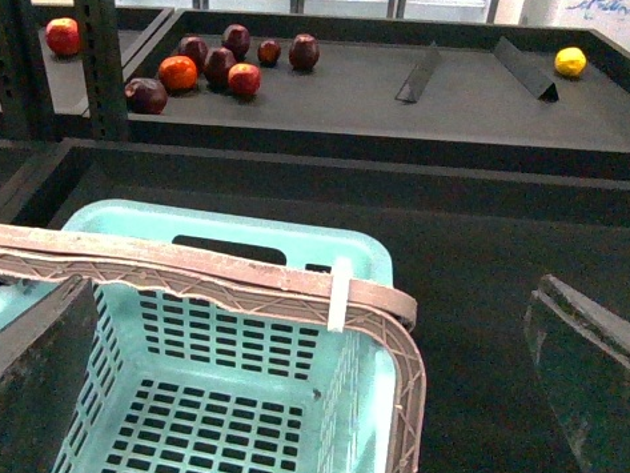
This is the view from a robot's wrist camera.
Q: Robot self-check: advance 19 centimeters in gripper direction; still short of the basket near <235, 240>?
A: Yep.
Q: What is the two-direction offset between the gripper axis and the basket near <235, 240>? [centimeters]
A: Go 3.0 centimeters left and 21.8 centimeters down.
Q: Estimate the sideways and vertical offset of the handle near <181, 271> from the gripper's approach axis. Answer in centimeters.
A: You'd move 4.7 centimeters left and 10.0 centimeters down.
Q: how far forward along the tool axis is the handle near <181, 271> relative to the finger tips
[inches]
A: The handle near <181, 271>: 5.0 inches.
